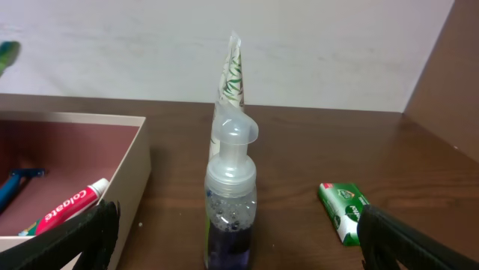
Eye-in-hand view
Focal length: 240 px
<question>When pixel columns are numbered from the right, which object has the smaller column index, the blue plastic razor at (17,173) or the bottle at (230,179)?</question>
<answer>the bottle</answer>
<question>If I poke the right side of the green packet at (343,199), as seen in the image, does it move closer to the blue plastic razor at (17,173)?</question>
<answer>yes</answer>
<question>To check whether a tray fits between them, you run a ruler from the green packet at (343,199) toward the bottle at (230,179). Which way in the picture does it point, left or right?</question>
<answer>left</answer>
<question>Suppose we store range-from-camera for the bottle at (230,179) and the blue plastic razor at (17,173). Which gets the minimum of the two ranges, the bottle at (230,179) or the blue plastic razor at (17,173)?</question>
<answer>the bottle</answer>
